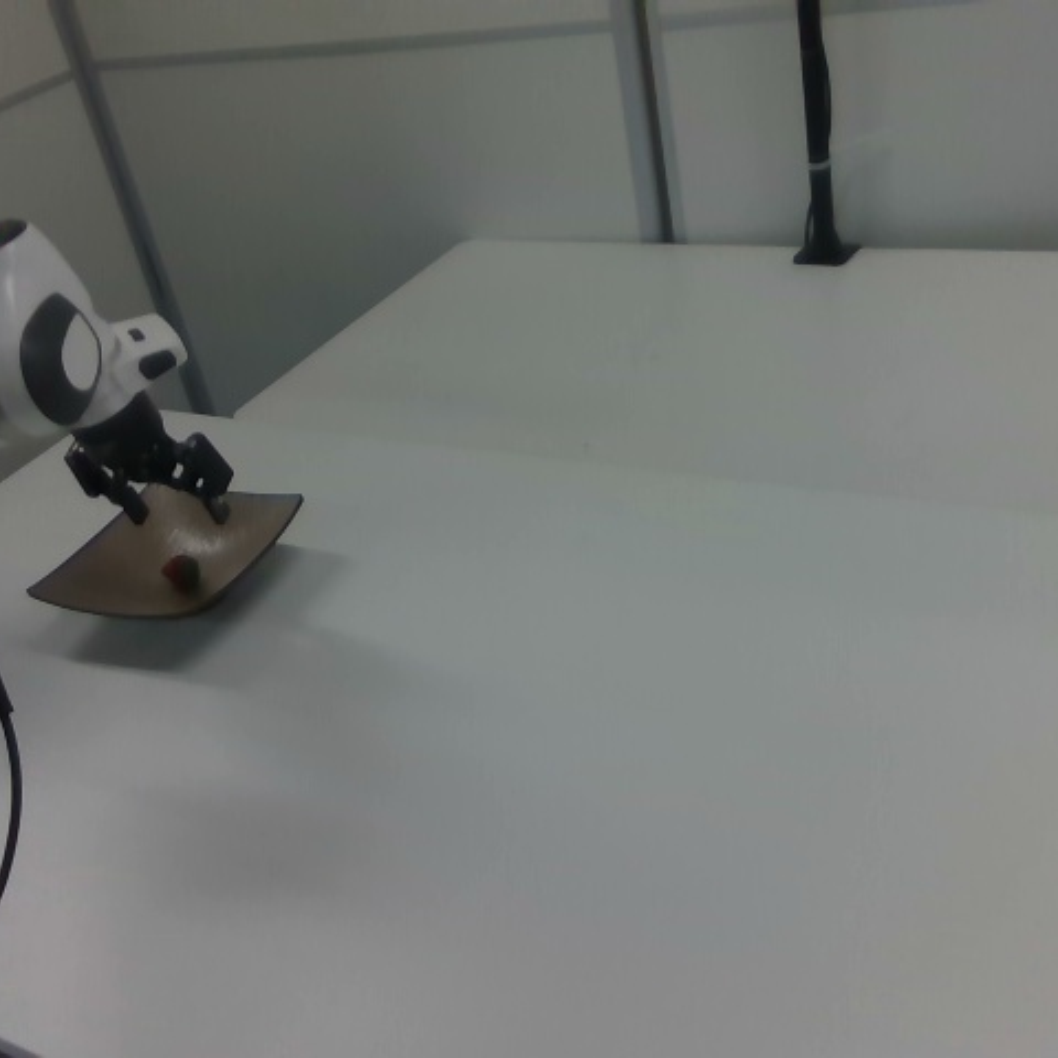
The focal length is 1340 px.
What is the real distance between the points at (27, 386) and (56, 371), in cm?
2.5
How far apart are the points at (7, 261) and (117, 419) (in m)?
0.183
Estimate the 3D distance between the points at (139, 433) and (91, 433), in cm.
4.2
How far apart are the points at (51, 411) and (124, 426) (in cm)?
15.1
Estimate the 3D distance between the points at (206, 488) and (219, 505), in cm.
2.6
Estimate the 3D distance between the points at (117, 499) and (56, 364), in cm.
28.7
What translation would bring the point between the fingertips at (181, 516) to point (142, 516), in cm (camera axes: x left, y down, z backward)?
4.2, 0.0, -1.0
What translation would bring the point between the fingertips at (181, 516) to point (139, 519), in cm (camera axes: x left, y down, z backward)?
4.3, 0.2, -0.6
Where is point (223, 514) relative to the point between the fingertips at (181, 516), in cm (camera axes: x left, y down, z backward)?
-4.8, -0.2, 2.9
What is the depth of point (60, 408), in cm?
104.1
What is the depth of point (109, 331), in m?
1.154
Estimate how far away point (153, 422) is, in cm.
121.4
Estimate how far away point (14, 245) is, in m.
1.049
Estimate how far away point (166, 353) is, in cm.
117.5
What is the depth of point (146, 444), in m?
1.210
